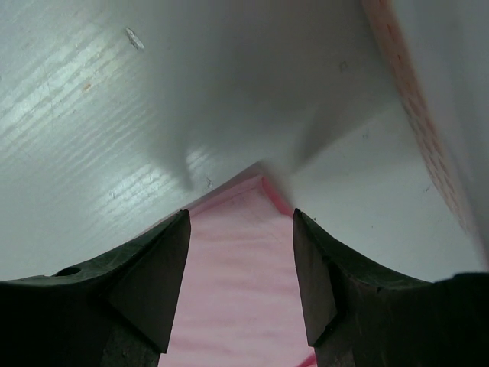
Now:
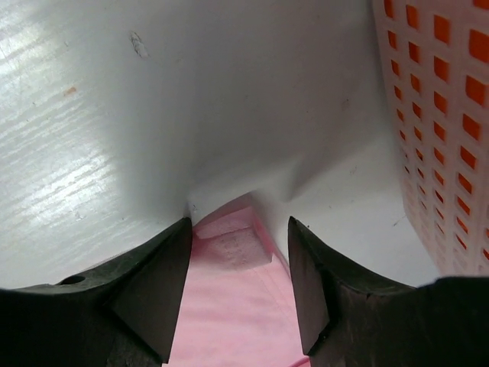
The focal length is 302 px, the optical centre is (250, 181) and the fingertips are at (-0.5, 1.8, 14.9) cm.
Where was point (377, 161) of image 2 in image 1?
[390, 125]
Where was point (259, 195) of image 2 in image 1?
[268, 164]
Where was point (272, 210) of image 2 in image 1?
[283, 178]
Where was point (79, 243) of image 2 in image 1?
[115, 219]
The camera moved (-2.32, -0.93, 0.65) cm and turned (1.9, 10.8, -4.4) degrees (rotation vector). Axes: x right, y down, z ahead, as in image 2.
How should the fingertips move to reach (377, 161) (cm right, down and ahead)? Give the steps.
In image 1: (390, 125)
Lens distortion: small
Corrected for the turn = (390, 125) rotated by (-1.9, -10.8, 4.4) degrees = (328, 147)
Disparity in x = 328 - 377 = -49 px
Pixels from centre = 328 - 250 = 78 px
Depth = (focal length * move right - pixels from centre * move ahead) / disparity = (302 * (-2.32) - 78 * 0.65) / (-49) = (-700.64 - 50.7) / (-49) = -751.34 / (-49) = 15.3 cm
Right of the camera = (x - centre x) * depth / focal length = (377 - 250) * 15.3 / 302 = 6.4 cm
Down from the camera = (y - centre y) * depth / focal length = (161 - 181) * 15.3 / 302 = -1.0 cm
Offset = (right, down, depth) - fingertips = (6.4, -1.0, 15.3) - (-0.5, 1.8, 14.9) = (6.9, -2.8, 0.4) cm
Between the fingers? no
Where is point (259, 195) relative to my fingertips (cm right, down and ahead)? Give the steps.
In image 1: (268, 164)
Lens distortion: small
Corrected for the turn = (268, 164) rotated by (-1.9, -10.8, 4.4) degrees = (212, 173)
Disparity in x = 212 - 259 = -47 px
Pixels from centre = 212 - 250 = -38 px
Depth = (focal length * move right - pixels from centre * move ahead) / disparity = (302 * (-2.32) - (-38) * 0.65) / (-47) = (-700.64 - (-24.7)) / (-47) = -675.94 / (-47) = 14.4 cm
Right of the camera = (x - centre x) * depth / focal length = (259 - 250) * 14.4 / 302 = 0.4 cm
Down from the camera = (y - centre y) * depth / focal length = (195 - 181) * 14.4 / 302 = 0.7 cm
Offset = (right, down, depth) - fingertips = (0.4, 0.7, 14.4) - (-0.5, 1.8, 14.9) = (0.9, -1.1, -0.5) cm
Between the fingers? maybe
